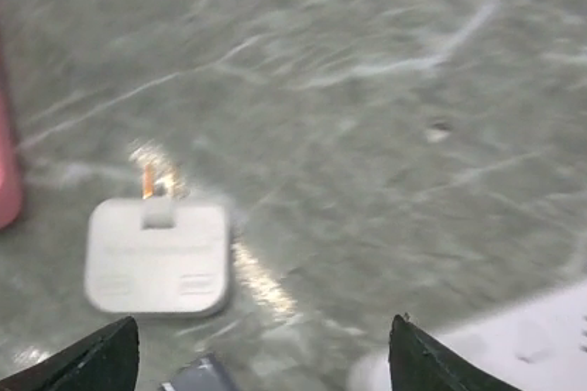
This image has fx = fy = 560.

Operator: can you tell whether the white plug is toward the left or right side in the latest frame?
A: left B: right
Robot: A
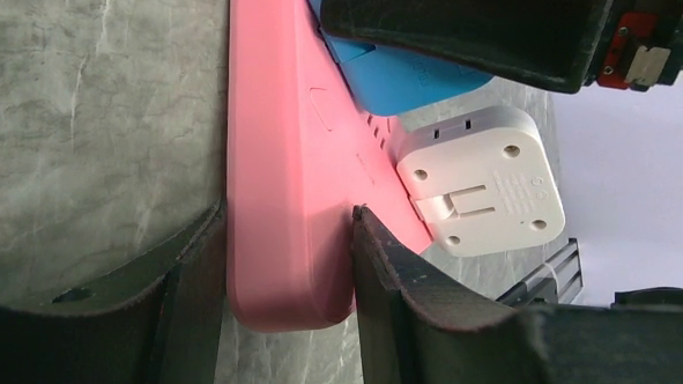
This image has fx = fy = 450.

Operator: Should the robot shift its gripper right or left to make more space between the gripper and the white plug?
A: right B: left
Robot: B
